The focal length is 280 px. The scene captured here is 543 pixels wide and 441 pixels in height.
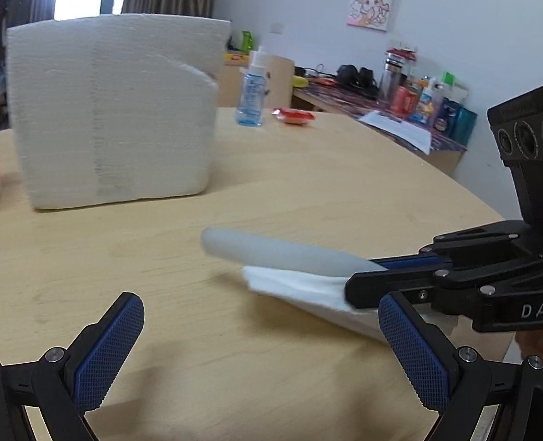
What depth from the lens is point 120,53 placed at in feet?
0.51

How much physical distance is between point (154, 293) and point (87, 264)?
0.06m

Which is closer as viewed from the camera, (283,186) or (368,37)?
(283,186)

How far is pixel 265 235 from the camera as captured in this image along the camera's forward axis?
239mm

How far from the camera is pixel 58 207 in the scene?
19.9 centimetres

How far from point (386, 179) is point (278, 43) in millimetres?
1940

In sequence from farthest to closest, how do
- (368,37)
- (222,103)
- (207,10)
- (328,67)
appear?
(207,10), (222,103), (328,67), (368,37)

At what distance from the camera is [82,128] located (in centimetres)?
17.3

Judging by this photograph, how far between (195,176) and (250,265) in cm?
13.0

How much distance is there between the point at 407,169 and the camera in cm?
46.3

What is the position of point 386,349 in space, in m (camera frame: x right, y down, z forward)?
(0.077, 0.086, 0.164)

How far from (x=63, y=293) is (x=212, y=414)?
0.393 feet

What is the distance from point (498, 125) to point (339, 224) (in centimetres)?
17.4

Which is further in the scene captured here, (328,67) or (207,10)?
(207,10)

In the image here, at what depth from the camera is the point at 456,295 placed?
100 millimetres

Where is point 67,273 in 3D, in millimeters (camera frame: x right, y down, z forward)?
(-141, 38, 157)

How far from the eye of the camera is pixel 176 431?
4.02 inches

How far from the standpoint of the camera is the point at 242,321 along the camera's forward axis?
166 mm

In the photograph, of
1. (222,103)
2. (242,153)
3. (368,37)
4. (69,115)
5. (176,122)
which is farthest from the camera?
(222,103)

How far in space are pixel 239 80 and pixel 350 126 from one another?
1212mm

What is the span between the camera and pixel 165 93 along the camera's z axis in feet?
0.62

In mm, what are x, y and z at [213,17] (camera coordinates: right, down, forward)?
(-694, -2487, 2774)

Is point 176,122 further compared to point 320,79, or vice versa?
point 320,79
